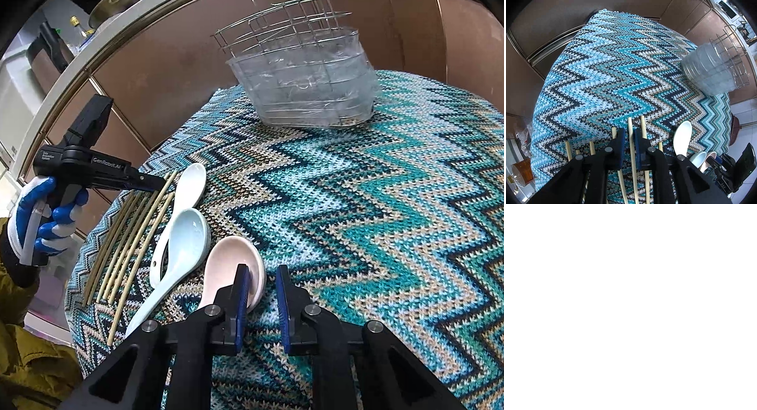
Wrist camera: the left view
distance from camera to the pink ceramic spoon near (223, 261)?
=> The camera sees the pink ceramic spoon near (223, 261) at a depth of 5.2 inches.
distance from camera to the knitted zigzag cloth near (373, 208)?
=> The camera sees the knitted zigzag cloth near (373, 208) at a depth of 4.7 inches.
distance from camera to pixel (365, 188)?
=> The camera sees pixel (365, 188) at a depth of 5.2 inches.
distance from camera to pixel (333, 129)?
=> The camera sees pixel (333, 129) at a depth of 7.5 inches.
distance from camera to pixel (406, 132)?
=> The camera sees pixel (406, 132) at a depth of 5.6 inches.
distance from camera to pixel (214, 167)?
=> The camera sees pixel (214, 167) at a depth of 9.1 inches.
